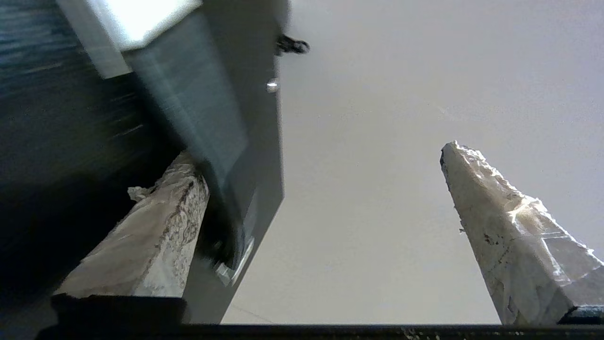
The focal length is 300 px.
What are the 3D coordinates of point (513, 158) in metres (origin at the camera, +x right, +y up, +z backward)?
(0.262, 0.016, -0.374)

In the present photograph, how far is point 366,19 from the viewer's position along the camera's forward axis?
371 mm

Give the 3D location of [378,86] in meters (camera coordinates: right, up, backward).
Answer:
(0.095, 0.106, -0.381)

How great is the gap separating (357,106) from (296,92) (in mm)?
81

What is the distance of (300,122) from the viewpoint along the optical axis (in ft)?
1.299

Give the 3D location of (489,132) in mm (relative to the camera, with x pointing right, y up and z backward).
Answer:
(230, 47, -372)

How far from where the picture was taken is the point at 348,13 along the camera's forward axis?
1.220 feet

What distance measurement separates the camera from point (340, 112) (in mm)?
389

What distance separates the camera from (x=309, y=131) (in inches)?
15.61

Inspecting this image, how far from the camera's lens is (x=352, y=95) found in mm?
385

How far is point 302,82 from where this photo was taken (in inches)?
15.40

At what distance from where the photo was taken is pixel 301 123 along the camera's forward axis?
396 mm

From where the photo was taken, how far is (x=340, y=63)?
1.254ft

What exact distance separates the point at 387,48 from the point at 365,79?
0.146 feet
